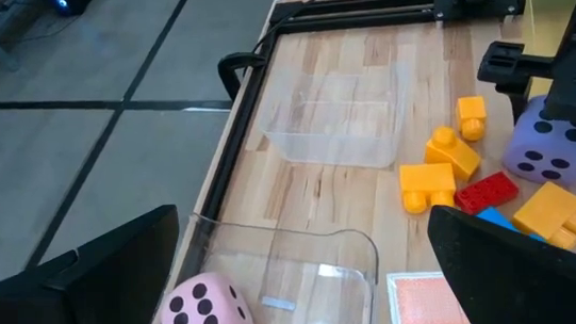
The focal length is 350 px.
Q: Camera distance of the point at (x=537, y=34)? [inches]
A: Its depth is about 22.0 in.
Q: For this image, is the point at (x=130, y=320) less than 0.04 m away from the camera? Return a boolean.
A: false
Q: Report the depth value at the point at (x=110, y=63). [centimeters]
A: I'd say 241.3 cm.
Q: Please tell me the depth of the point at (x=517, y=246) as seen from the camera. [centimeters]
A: 7.6 cm or so.
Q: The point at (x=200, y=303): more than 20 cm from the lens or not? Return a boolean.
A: true
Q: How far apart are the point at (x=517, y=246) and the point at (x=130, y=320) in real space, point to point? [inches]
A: Estimated: 3.5 in.
